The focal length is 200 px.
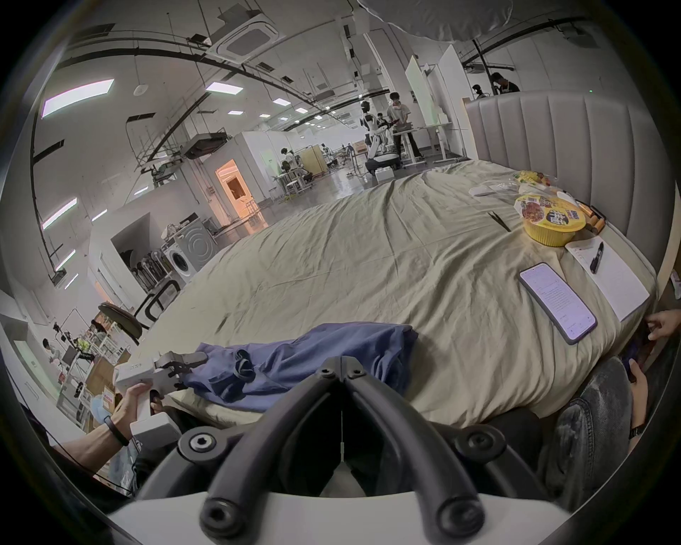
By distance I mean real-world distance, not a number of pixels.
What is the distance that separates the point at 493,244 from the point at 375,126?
153.63 inches

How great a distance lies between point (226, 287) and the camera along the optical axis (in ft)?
2.314

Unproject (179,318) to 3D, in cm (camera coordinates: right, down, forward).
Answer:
(-71.1, 20.2, 68.7)

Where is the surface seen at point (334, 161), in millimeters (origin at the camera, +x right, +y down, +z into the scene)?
(-222, -3866, 6317)

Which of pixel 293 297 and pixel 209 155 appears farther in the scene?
pixel 209 155

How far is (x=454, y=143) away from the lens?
2893 mm

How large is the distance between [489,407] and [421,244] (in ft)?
1.226

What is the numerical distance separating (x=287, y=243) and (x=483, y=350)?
774 mm

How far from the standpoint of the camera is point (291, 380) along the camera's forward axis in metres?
0.242

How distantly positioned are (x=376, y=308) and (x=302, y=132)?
25.542ft

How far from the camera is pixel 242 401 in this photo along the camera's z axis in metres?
0.265

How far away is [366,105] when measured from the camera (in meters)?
3.027

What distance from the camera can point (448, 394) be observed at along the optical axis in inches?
7.61

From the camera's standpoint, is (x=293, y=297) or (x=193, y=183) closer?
(x=293, y=297)

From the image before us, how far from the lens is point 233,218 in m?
6.974

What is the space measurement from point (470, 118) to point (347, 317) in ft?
3.945

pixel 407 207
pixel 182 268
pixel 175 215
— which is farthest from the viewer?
pixel 175 215

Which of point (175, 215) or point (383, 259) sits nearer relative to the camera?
point (383, 259)

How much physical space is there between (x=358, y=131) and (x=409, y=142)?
343.4 centimetres

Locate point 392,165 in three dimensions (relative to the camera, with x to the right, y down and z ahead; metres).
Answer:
(1.002, -2.080, 3.467)

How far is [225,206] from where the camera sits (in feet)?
22.417

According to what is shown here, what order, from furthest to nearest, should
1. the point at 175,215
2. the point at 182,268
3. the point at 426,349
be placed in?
the point at 175,215
the point at 182,268
the point at 426,349

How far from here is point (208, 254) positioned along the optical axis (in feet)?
8.386
